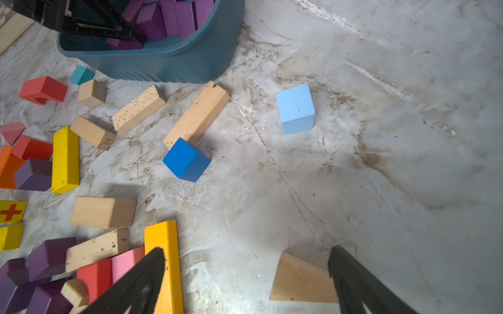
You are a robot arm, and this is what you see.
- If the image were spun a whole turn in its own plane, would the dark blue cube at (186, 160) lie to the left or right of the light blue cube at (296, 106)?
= left
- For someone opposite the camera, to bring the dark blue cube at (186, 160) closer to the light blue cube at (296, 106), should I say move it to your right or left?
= left
